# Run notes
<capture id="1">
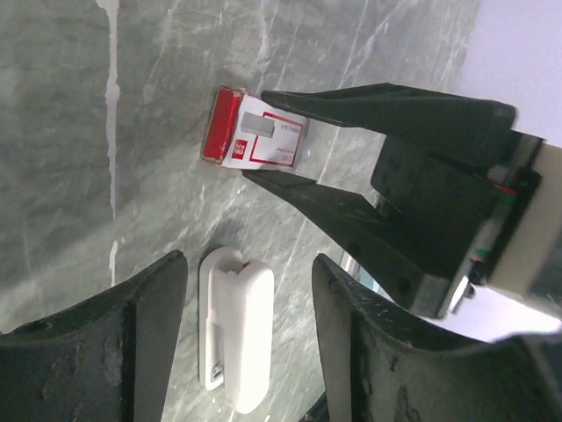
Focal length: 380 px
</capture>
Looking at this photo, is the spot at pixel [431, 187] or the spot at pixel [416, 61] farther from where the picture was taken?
The spot at pixel [416, 61]

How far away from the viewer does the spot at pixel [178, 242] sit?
Roughly 20.0 cm

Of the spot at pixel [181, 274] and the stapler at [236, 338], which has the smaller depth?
The spot at pixel [181, 274]

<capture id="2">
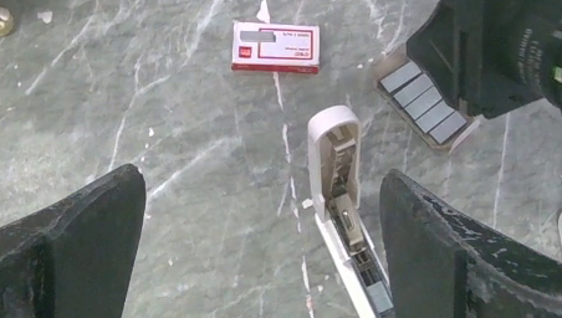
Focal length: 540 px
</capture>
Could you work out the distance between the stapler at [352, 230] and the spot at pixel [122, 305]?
Roughly 24.4 cm

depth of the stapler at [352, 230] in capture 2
Roughly 36.1 cm

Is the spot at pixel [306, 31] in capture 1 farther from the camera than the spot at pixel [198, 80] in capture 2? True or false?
False

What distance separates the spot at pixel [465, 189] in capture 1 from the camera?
Roughly 15.7 cm

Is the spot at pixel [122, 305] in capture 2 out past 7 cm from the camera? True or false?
True

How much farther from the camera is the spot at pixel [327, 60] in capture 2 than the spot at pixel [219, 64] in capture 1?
24.9 cm

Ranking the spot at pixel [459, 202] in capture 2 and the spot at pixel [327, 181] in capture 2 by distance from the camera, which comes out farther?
The spot at pixel [459, 202] in capture 2

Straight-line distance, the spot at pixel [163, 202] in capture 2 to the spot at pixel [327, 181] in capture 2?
Roughly 12.8 cm

